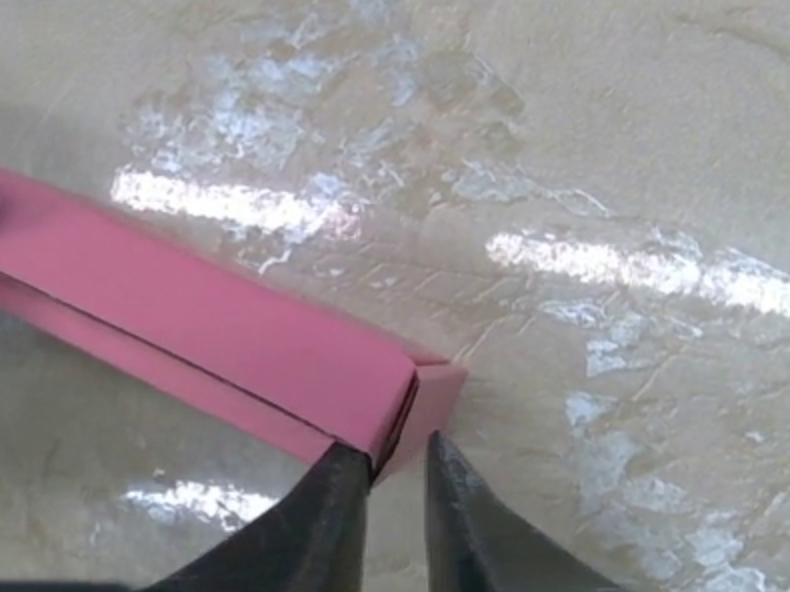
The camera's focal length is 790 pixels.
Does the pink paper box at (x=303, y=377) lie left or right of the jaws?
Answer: Left, I think.
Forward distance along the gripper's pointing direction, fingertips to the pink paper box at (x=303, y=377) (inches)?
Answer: Close to 0.3 inches.
